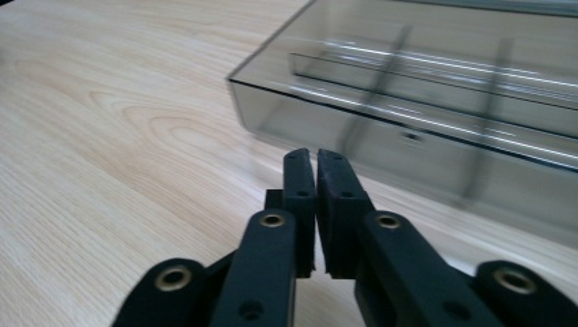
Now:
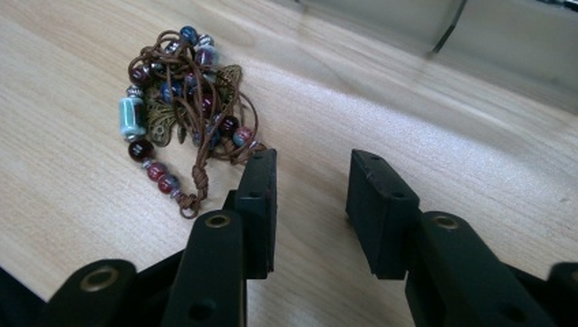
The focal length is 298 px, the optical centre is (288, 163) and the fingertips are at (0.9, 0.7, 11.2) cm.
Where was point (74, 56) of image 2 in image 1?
[144, 197]
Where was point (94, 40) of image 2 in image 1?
[165, 185]
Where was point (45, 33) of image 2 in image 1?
[125, 178]
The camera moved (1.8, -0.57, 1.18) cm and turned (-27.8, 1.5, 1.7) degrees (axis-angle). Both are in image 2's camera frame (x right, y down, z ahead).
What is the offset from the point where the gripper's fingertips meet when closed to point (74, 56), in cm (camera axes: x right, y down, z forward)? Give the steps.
Same point in image 1: (144, 197)
Lens distortion: small
Corrected for the turn = (144, 197) rotated by (27.8, -1.5, -1.7) degrees = (124, 51)
Parallax in x = 124 - 74 = 50 px
Pixels from centre = 124 - 288 = -164 px
Depth = (focal length * move right - pixels from centre * move ahead) / parallax = (298 * 1.8 - (-164) * 1.18) / 50 = (536.4 - (-193.52)) / 50 = 729.92 / 50 = 14.6 cm
Right of the camera = (x - centre x) * depth / focal length = (74 - 288) * 14.6 / 298 = -10.5 cm
Down from the camera = (y - centre y) * depth / focal length = (56 - 163) * 14.6 / 298 = -5.2 cm
From the fingertips = (right, down, depth) - fingertips = (-10.5, -5.2, 14.6) - (0.9, 0.7, 11.2) = (-11.4, -5.9, 3.4) cm
Between the fingers? no
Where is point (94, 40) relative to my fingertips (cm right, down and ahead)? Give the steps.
Same point in image 1: (165, 185)
Lens distortion: small
Corrected for the turn = (165, 185) rotated by (27.8, -1.5, -1.7) degrees = (143, 37)
Parallax in x = 143 - 94 = 49 px
Pixels from centre = 143 - 288 = -145 px
Depth = (focal length * move right - pixels from centre * move ahead) / parallax = (298 * 1.8 - (-145) * 1.18) / 49 = (536.4 - (-171.1)) / 49 = 707.5 / 49 = 14.4 cm
Right of the camera = (x - centre x) * depth / focal length = (94 - 288) * 14.4 / 298 = -9.4 cm
Down from the camera = (y - centre y) * depth / focal length = (40 - 163) * 14.4 / 298 = -5.9 cm
From the fingertips = (right, down, depth) - fingertips = (-9.4, -5.9, 14.4) - (0.9, 0.7, 11.2) = (-10.3, -6.6, 3.2) cm
Between the fingers? no
